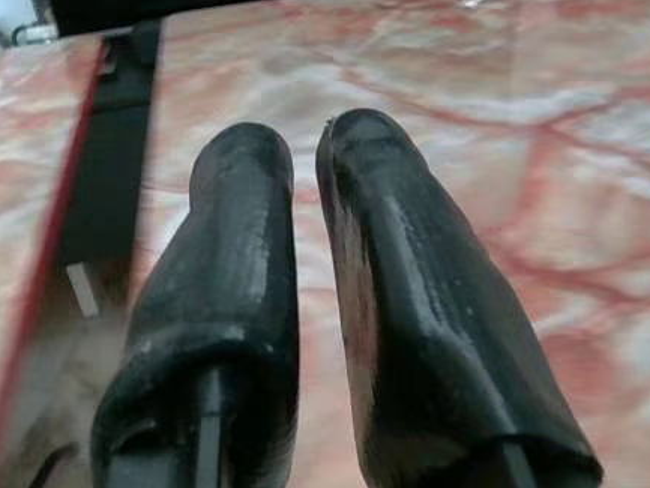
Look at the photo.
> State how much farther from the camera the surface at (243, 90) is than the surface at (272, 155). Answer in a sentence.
The surface at (243, 90) sits deeper in the scene than the surface at (272, 155), by 19.3 inches.
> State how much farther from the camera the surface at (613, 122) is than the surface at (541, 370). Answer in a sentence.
The surface at (613, 122) sits deeper in the scene than the surface at (541, 370), by 15.0 inches.
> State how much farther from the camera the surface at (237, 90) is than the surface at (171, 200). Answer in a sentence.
The surface at (237, 90) sits deeper in the scene than the surface at (171, 200), by 6.8 inches.
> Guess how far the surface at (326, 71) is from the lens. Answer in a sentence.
The distance from the camera to the surface at (326, 71) is 23.8 inches.
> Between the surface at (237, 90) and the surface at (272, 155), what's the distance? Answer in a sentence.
The segment joining the surface at (237, 90) and the surface at (272, 155) has a length of 20.3 inches.
